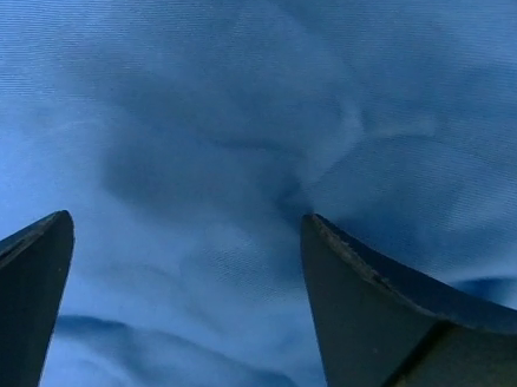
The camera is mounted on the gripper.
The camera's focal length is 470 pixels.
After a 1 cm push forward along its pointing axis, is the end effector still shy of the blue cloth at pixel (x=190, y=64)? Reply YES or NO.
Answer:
YES
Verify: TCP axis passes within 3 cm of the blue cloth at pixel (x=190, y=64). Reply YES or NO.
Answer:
NO
